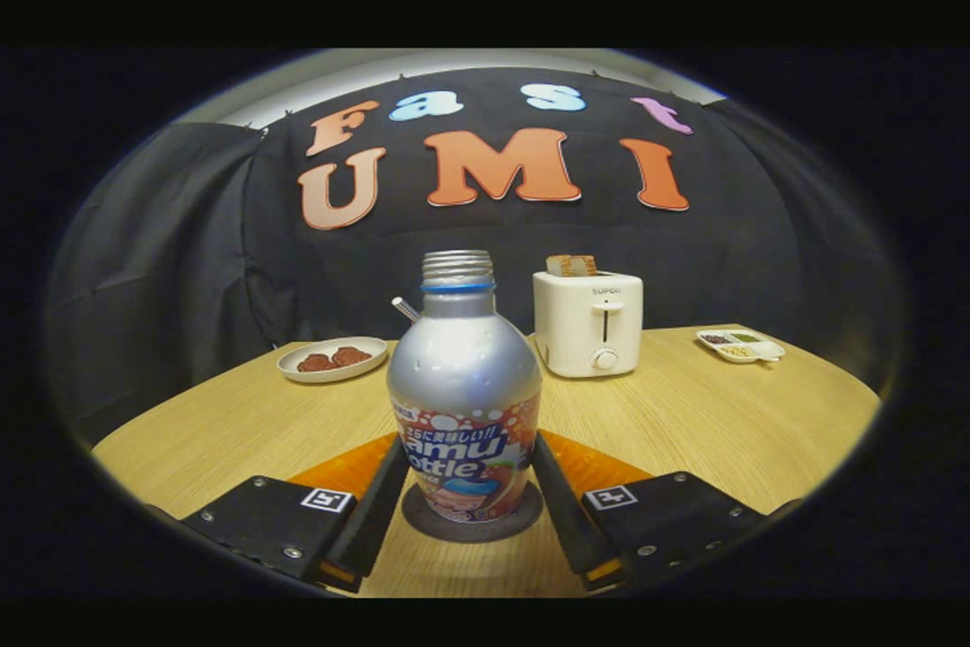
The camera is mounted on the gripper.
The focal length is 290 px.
1. Is it correct to say that the silver bottle at pixel [463, 380] sits nearer to the camera than the white toaster?
yes
2. First claim: the white toaster is nearer the camera than the silver bottle at pixel [463, 380]. Second claim: the silver bottle at pixel [463, 380] is nearer the camera than the white toaster. Which is false, the second claim or the first claim?
the first claim
